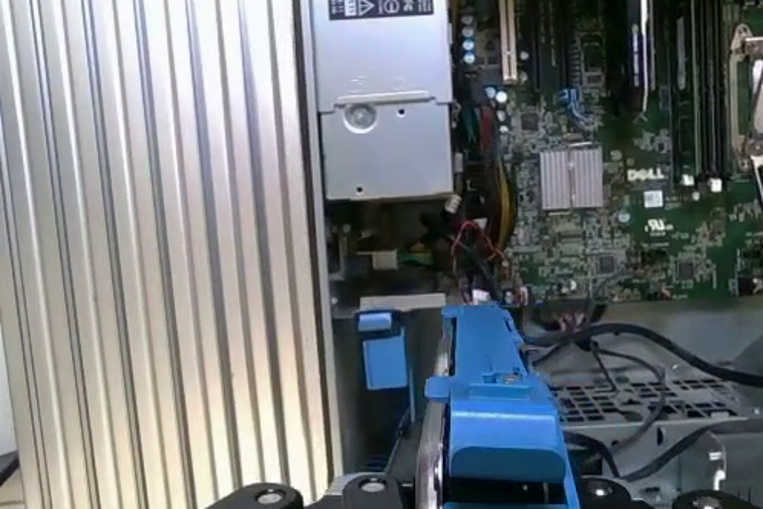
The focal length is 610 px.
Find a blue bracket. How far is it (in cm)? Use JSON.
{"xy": [506, 431], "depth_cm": 10.4}
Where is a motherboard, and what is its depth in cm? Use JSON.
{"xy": [685, 68], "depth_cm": 43.2}
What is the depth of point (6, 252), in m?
0.492
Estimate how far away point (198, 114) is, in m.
0.470
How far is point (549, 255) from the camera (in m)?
0.449
